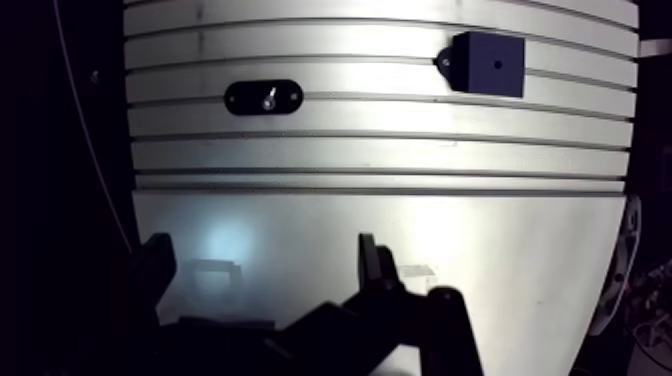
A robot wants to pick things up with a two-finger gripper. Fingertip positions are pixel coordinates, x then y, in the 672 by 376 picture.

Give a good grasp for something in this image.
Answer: [[245, 69], [272, 126]]

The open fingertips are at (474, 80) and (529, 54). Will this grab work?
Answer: No

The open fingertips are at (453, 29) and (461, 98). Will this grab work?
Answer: Yes

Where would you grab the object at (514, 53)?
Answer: [[480, 30], [480, 100]]

